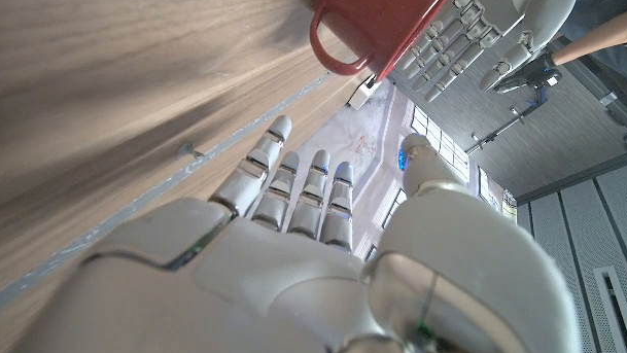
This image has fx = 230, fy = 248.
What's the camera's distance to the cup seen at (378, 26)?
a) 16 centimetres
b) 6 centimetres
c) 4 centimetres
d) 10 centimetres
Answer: a
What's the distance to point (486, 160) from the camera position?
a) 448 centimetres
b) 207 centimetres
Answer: b
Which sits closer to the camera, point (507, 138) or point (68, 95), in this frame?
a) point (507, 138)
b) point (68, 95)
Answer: b
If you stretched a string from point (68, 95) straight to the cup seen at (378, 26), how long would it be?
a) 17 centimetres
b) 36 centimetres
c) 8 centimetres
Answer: a
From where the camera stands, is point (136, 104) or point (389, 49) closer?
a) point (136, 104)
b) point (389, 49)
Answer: a
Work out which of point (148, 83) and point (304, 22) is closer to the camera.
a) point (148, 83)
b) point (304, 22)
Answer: a
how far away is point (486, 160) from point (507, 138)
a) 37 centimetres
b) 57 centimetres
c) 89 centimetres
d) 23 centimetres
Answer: d
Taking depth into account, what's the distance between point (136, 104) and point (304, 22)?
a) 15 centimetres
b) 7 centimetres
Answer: a
